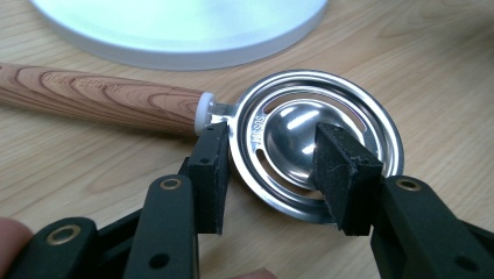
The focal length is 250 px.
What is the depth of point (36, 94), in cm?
10.8
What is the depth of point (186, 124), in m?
0.10
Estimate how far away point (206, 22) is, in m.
0.14
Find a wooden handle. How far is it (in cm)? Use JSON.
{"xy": [145, 105], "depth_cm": 10.4}
